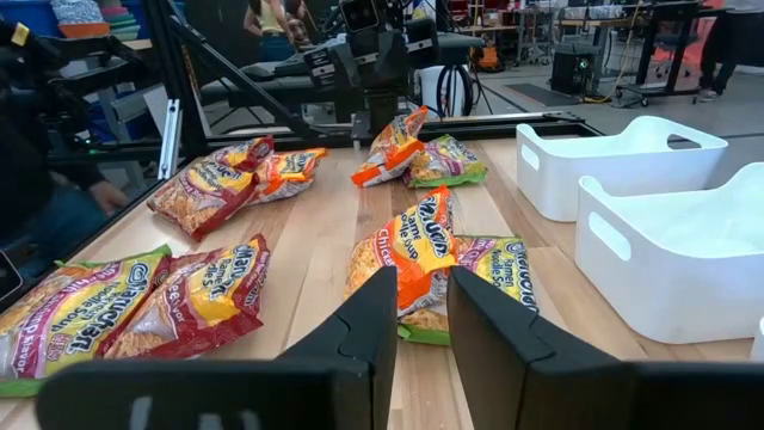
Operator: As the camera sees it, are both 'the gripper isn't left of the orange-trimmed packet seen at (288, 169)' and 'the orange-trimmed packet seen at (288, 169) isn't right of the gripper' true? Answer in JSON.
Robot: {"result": "yes"}
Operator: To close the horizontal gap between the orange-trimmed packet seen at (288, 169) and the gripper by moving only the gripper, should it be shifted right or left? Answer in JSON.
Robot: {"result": "left"}
